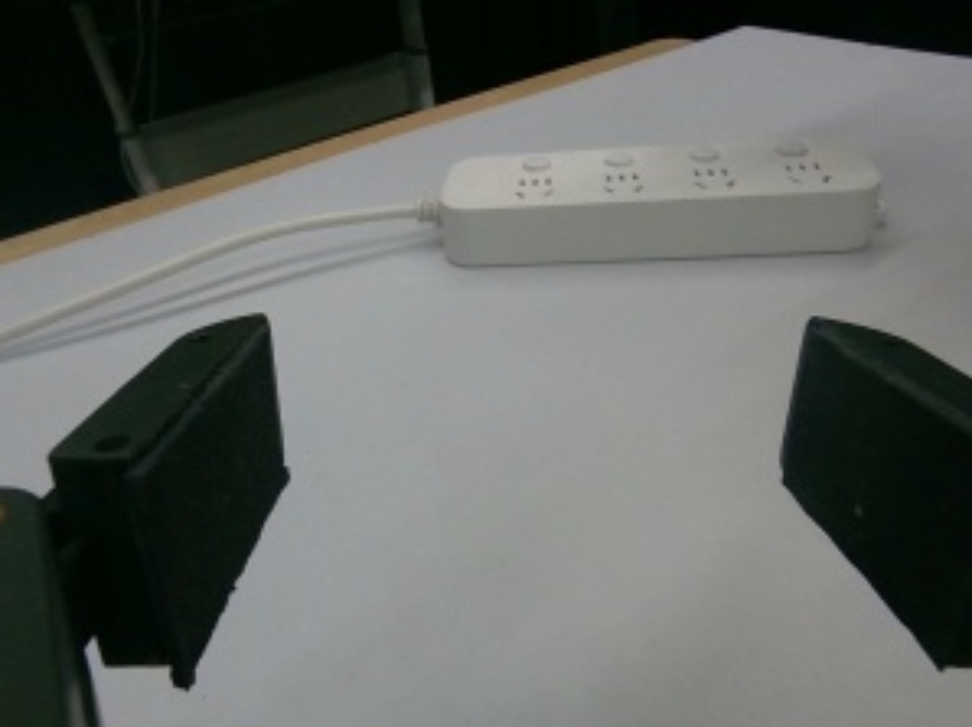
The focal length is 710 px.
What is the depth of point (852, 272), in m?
0.31
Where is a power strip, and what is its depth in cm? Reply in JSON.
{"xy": [706, 200], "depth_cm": 31.5}
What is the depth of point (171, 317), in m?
0.34
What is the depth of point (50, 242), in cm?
44.4
